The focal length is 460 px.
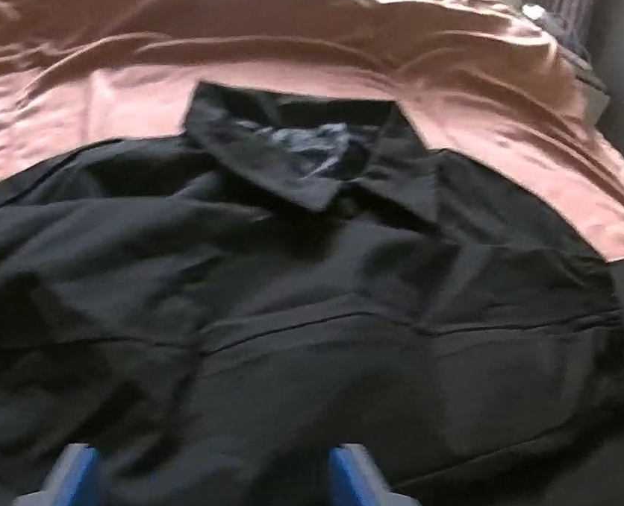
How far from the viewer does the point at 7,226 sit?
0.184 meters

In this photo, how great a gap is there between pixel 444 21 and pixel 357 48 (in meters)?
0.166

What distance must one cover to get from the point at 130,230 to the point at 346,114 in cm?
22.7

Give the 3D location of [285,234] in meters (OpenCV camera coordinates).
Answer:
(-0.014, -0.010, 0.247)

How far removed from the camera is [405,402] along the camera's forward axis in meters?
0.184

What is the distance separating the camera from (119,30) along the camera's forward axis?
396 millimetres

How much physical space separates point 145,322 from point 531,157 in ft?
1.594

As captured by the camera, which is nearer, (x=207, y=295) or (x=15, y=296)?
(x=15, y=296)

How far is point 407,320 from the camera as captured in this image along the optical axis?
0.743ft

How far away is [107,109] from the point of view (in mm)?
320

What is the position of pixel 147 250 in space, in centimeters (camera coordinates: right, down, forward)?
(-7.4, -0.2, 19.9)

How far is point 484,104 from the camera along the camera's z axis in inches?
21.29

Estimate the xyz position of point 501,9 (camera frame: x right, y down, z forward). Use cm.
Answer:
(36.1, -44.3, 69.1)

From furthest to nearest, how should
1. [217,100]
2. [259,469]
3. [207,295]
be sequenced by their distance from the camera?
[217,100] → [207,295] → [259,469]

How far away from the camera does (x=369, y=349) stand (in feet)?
0.635

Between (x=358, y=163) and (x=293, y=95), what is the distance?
0.091 meters

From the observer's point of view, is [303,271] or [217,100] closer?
[303,271]

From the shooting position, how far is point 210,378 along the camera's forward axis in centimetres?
16.9

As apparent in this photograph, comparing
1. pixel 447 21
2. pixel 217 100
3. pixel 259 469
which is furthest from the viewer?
pixel 447 21

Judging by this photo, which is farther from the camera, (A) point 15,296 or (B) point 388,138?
(B) point 388,138

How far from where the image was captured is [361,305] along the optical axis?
21.1cm

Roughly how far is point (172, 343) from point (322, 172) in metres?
0.178

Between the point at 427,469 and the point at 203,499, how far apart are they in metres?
0.093
